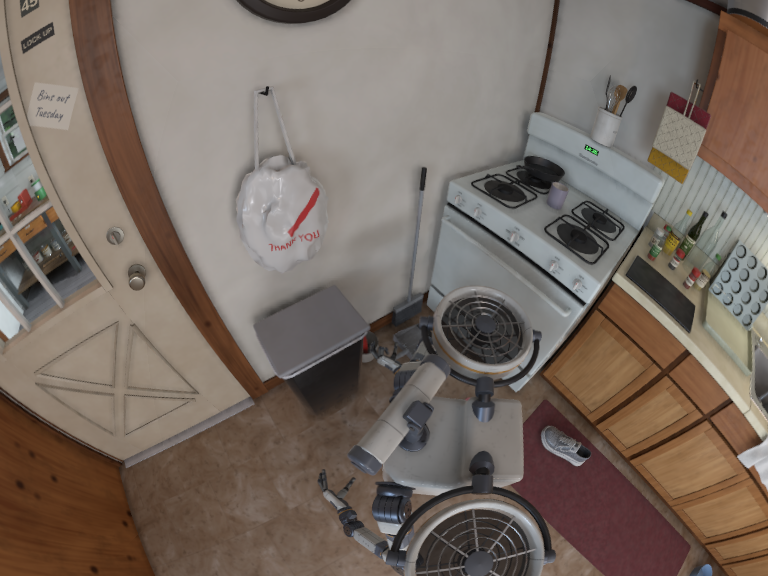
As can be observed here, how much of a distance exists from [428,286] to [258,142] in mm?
1349

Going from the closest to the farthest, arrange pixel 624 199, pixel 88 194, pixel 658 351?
pixel 88 194 < pixel 658 351 < pixel 624 199

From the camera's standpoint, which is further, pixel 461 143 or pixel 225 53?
pixel 461 143

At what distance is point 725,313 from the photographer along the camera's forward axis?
0.727m

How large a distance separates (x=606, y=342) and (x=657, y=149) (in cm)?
79.1

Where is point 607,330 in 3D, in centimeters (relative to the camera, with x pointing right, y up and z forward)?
(90.2, -17.2, 99.6)

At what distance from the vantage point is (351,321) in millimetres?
1095

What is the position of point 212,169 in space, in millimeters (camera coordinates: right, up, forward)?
(-459, 317, 687)

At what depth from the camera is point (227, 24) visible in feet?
1.494

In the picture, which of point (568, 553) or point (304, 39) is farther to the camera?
point (568, 553)

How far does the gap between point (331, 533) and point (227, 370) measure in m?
0.854

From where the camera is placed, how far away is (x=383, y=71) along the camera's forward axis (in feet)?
2.578

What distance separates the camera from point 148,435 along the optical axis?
3.551 feet

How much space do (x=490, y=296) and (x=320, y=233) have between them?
56.0 cm

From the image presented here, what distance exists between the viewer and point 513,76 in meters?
1.096

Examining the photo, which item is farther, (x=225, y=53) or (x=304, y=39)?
(x=304, y=39)

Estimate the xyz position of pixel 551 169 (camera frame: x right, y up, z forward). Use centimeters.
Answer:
(87.0, 61.5, 134.0)

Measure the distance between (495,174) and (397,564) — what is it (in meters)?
1.461

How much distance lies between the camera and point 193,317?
908 millimetres

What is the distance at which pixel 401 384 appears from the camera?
33.36 inches

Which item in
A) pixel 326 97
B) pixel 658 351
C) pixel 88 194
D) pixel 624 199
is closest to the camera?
pixel 88 194

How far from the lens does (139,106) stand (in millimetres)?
455

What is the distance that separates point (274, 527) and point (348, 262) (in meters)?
1.237
